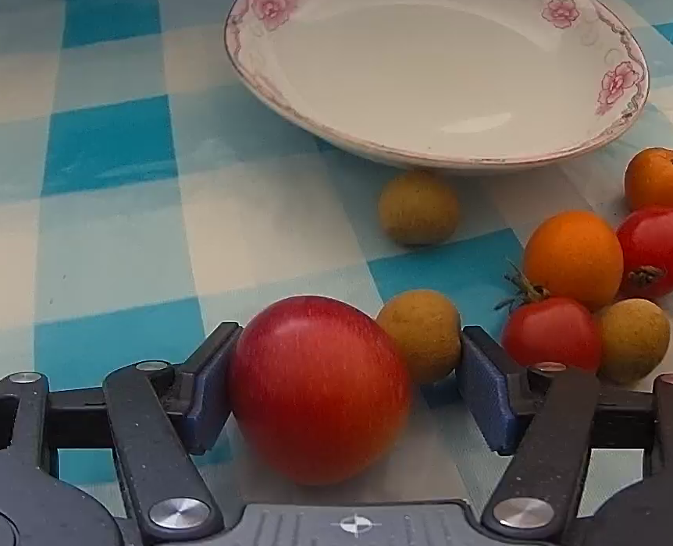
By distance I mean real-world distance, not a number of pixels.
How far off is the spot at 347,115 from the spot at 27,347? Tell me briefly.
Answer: ~15 cm
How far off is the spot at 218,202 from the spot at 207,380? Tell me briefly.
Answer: 11 cm or so.
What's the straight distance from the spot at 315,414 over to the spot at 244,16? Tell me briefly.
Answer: ~19 cm
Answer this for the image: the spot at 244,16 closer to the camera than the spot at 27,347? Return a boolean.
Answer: False
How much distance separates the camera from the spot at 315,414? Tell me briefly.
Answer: That's 12 cm.
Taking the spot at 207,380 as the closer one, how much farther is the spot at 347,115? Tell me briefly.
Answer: It's 11 cm deeper.
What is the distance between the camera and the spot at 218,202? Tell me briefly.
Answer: About 21 cm.
